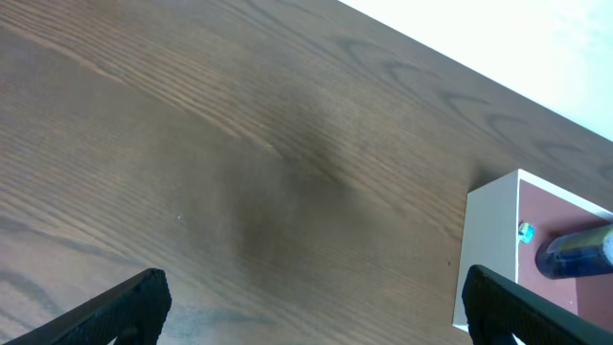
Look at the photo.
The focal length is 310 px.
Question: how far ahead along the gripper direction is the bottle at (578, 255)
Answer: 0.22 m

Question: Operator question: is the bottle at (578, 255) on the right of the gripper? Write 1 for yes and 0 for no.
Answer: 1

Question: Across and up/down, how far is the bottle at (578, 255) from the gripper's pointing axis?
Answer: right 0.32 m, down 0.18 m

